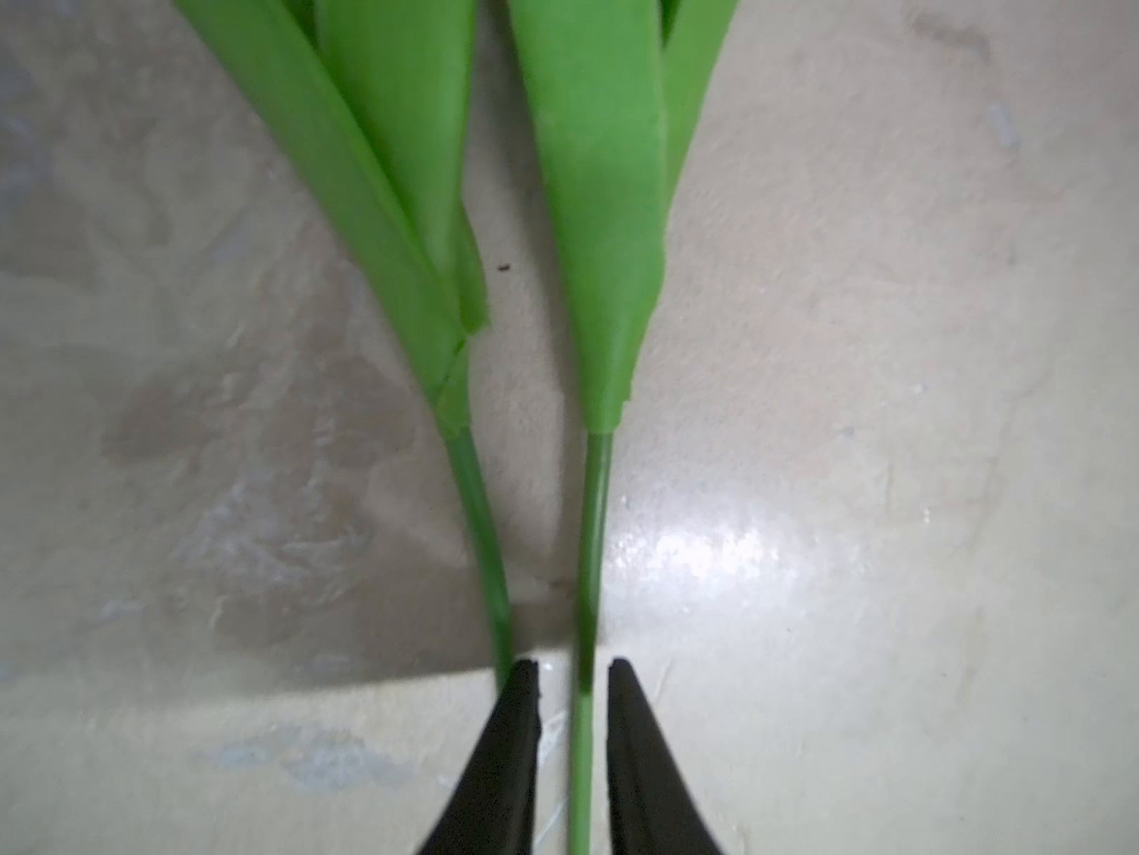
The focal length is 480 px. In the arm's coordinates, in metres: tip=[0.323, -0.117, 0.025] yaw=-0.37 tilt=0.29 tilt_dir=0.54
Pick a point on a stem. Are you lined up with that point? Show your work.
Stem: pixel (602, 440)
Going straight down, the gripper lands at: (573, 664)
Error right in the picture ≈ 0.006 m
Error up in the picture ≈ 0.046 m
Picture right, in the arm's axes = (cos(yaw), sin(yaw)) = (cos(-0.37), sin(-0.37)) = (0.932, -0.362)
Picture up, in the arm's axes = (-sin(yaw), cos(yaw)) = (0.362, 0.932)
Move = error right · picture right + error up · picture up = 0.006 · (0.932, -0.362) + 0.046 · (0.362, 0.932) = (0.022, 0.041) m
New position = tip + move = (0.323, -0.117) + (0.022, 0.041) = (0.345, -0.076) m
Distance to move = √(0.022² + 0.041²) = 0.047 m
Lined up (within 0.02 m)? 0.047 ≥ 0.02, so no
